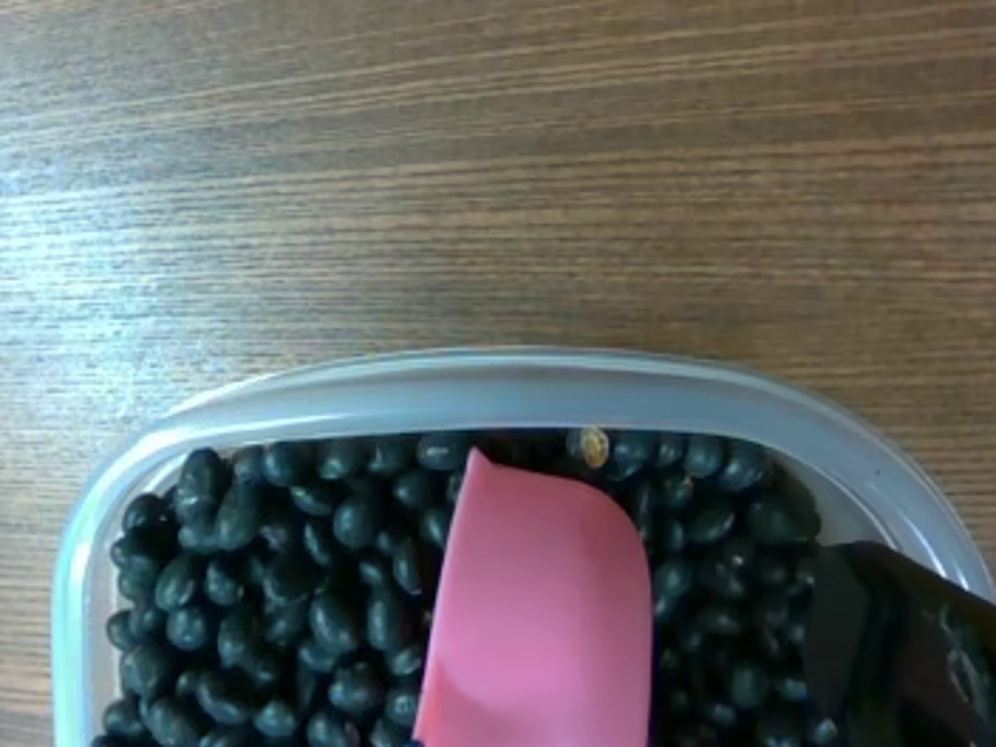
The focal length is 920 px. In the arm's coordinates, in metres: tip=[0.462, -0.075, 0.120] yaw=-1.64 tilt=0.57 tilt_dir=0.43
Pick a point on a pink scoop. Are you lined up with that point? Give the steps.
Pink scoop: pixel (541, 626)
Where the gripper would land: (504, 476)
Offset right in the picture: about 0.008 m
Offset up in the picture: about -0.022 m
Picture right, in the arm's axes = (cos(yaw), sin(yaw)) = (cos(-1.64), sin(-1.64)) = (-0.069, -0.998)
Picture up, in the arm's axes = (-sin(yaw), cos(yaw)) = (0.998, -0.069)
Move = offset right * picture right + offset up * picture up = 0.008 * (-0.069, -0.998) + (-0.022) * (0.998, -0.069) = (-0.023, -0.006) m
Target = tip + move = (0.462, -0.075) + (-0.023, -0.006) = (0.439, -0.081) m
Distance to move = sqrt((-0.023)^2 + (-0.006)^2) = 0.024 m
Lined up (within 0.02 m)? 0.024 >= 0.02, so no
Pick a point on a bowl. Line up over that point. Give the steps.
Bowl: pixel (465, 389)
Where the gripper would land: (504, 476)
Offset right in the picture: about -0.006 m
Offset up in the picture: about 0.015 m
Picture right, in the arm's axes = (cos(yaw), sin(yaw)) = (cos(-1.64), sin(-1.64)) = (-0.069, -0.998)
Picture up, in the arm's axes = (-sin(yaw), cos(yaw)) = (0.998, -0.069)
Move = offset right * picture right + offset up * picture up = -0.006 * (-0.069, -0.998) + 0.015 * (0.998, -0.069) = (0.015, 0.005) m
Target = tip + move = (0.462, -0.075) + (0.015, 0.005) = (0.477, -0.070) m
Distance to move = sqrt(0.015^2 + 0.005^2) = 0.016 m
Lined up to begin with (within 0.02 m)? 0.016 < 0.02, so yes
